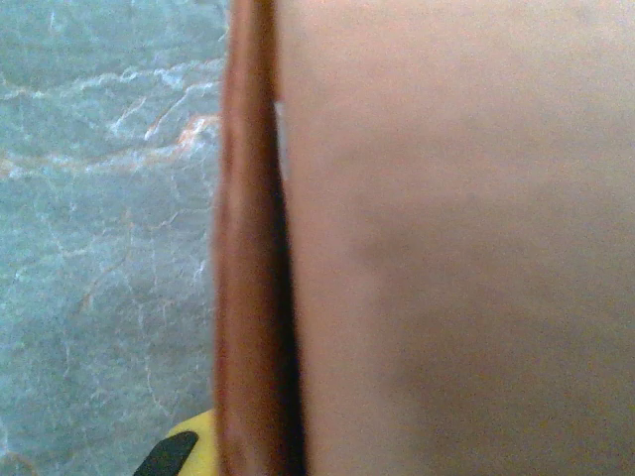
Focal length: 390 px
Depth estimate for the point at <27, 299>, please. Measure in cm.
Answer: 14cm.
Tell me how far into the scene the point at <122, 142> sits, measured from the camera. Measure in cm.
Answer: 17cm.
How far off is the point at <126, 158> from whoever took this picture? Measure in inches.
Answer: 7in.
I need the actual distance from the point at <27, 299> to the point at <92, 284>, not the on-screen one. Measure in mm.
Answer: 21mm.
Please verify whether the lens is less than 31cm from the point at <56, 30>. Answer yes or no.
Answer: Yes.
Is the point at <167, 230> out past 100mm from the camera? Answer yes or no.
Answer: Yes.
